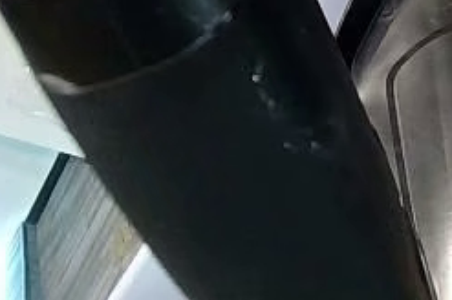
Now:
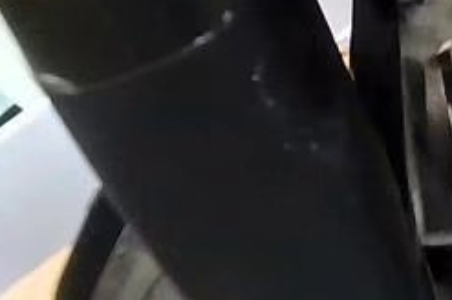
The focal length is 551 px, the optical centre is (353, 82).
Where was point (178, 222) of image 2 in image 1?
on the gripper
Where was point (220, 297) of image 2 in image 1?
on the gripper
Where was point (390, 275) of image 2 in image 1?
on the gripper
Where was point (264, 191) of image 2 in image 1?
on the gripper
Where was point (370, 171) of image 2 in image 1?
on the gripper
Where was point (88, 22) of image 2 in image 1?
on the gripper
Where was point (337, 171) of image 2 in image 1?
on the gripper
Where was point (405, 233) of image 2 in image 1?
on the gripper
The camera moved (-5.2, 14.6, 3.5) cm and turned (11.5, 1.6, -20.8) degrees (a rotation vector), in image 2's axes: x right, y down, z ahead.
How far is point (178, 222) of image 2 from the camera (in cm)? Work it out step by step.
Match in image 1: it moves with the camera, so can't triangulate
Estimated depth ≈ 6.4 cm
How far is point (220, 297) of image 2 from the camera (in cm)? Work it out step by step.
Match in image 1: it moves with the camera, so can't triangulate
Estimated depth ≈ 7.0 cm
